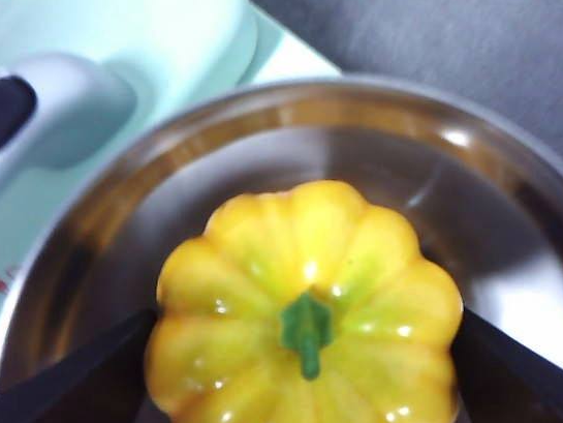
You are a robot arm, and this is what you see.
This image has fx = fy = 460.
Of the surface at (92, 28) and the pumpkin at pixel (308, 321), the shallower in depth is the pumpkin at pixel (308, 321).
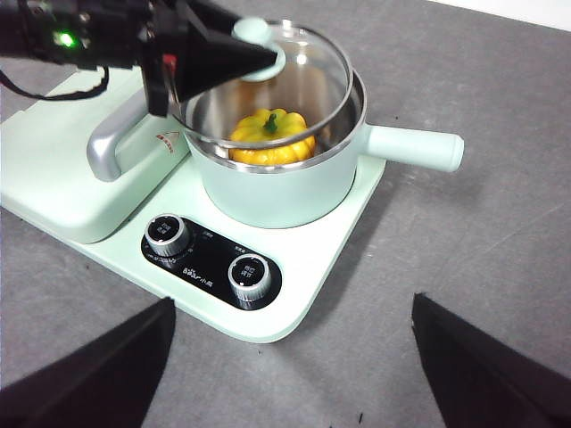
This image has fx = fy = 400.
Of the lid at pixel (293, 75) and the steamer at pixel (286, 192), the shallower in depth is the steamer.
